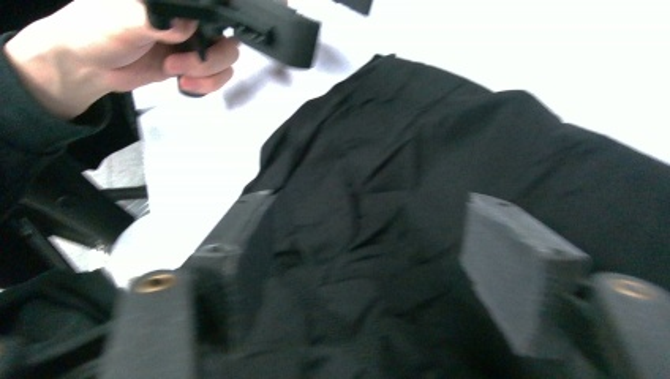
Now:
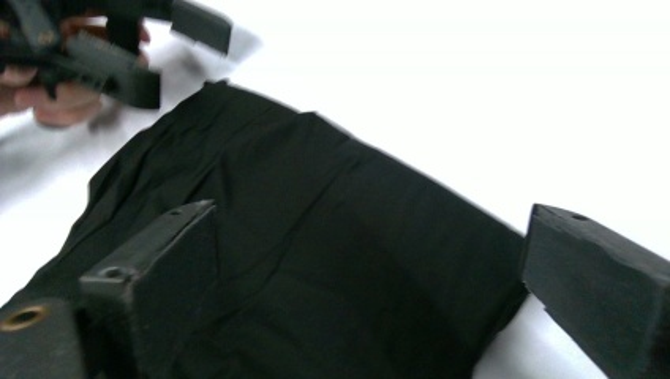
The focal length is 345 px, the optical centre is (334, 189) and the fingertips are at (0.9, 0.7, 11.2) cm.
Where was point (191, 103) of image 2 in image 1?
[369, 74]
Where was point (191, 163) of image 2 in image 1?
[375, 136]
